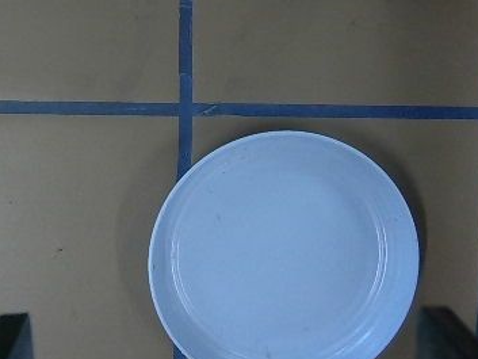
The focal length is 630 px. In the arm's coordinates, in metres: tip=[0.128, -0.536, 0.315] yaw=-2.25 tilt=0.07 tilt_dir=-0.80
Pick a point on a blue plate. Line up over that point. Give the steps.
Blue plate: at (286, 254)
Where the gripper would land: (187, 161)
Error right in the image: about 0.075 m
Error up in the image: about -0.073 m
Image right, in the arm's axes = (cos(yaw), sin(yaw)) = (cos(-2.25), sin(-2.25)) = (-0.628, -0.778)
Image up, in the arm's axes = (-sin(yaw), cos(yaw)) = (0.778, -0.628)
Move = error right * image right + error up * image up = 0.075 * (-0.628, -0.778) + (-0.073) * (0.778, -0.628) = (-0.104, -0.013) m
New position = tip + move = (0.128, -0.536) + (-0.104, -0.013) = (0.024, -0.549) m
Length of the move = sqrt((-0.104)^2 + (-0.013)^2) = 0.105 m
Lined up before the move (within 0.02 m)? 0.105 >= 0.02, so no
